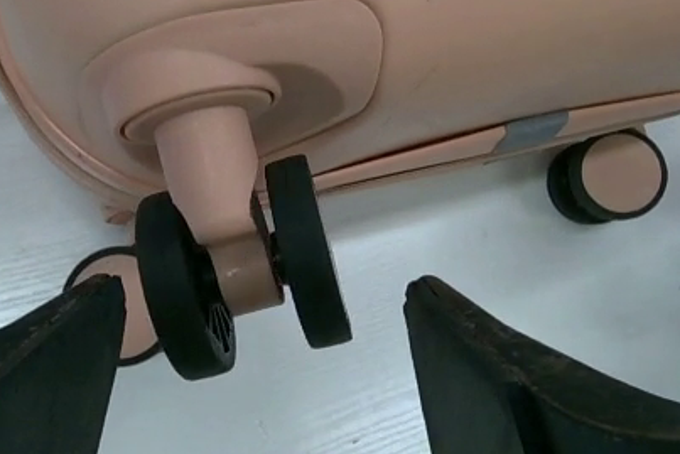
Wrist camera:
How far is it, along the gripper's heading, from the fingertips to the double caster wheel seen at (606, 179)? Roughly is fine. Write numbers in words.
seventeen centimetres
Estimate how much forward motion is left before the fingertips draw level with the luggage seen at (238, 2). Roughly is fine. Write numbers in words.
five centimetres
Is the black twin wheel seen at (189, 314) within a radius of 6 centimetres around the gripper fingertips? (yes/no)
yes
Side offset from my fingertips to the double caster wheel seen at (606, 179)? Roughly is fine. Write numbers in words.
nineteen centimetres to the right
